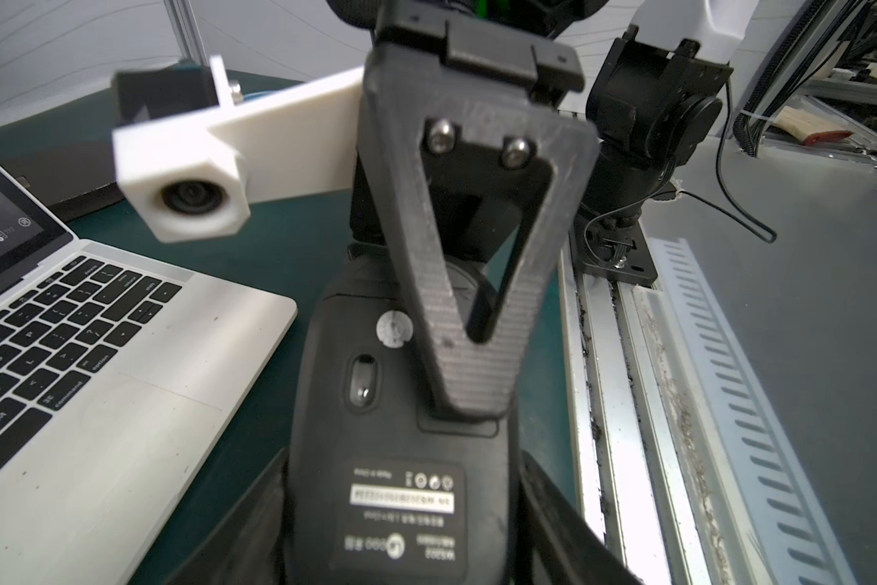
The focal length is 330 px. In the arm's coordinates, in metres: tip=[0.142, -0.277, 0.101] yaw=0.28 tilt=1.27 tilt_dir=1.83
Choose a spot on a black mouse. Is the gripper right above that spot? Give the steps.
Black mouse: pixel (326, 431)
Where the gripper would land: (404, 469)
Error right in the picture ≈ -0.020 m
Error up in the picture ≈ -0.001 m
Picture right, in the arm's axes = (cos(yaw), sin(yaw)) = (cos(0.28), sin(0.28)) = (0.961, 0.276)
Picture up, in the arm's axes = (-sin(yaw), cos(yaw)) = (-0.276, 0.961)
Move = error right × picture right + error up × picture up = -0.020 × (0.961, 0.276) + (-0.001) × (-0.276, 0.961) = (-0.019, -0.006) m
Target = tip + move = (0.142, -0.277) + (-0.019, -0.006) = (0.123, -0.283) m
Length of the move = √((-0.019)² + (-0.006)²) = 0.01992 m
Lined up (within 0.02 m)? 0.01992 < 0.02, so yes
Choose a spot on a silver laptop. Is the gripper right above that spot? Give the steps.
Silver laptop: pixel (93, 431)
Where the gripper would land: (404, 469)
Error right in the picture ≈ -0.165 m
Error up in the picture ≈ 0.042 m
Picture right, in the arm's axes = (cos(yaw), sin(yaw)) = (cos(0.28), sin(0.28)) = (0.961, 0.276)
Picture up, in the arm's axes = (-sin(yaw), cos(yaw)) = (-0.276, 0.961)
Move = error right × picture right + error up × picture up = -0.165 × (0.961, 0.276) + 0.042 × (-0.276, 0.961) = (-0.170, -0.005) m
Target = tip + move = (0.142, -0.277) + (-0.170, -0.005) = (-0.028, -0.282) m
Length of the move = √((-0.170)² + (-0.005)²) = 0.170 m
Lined up (within 0.02 m)? 0.170 ≥ 0.02, so no
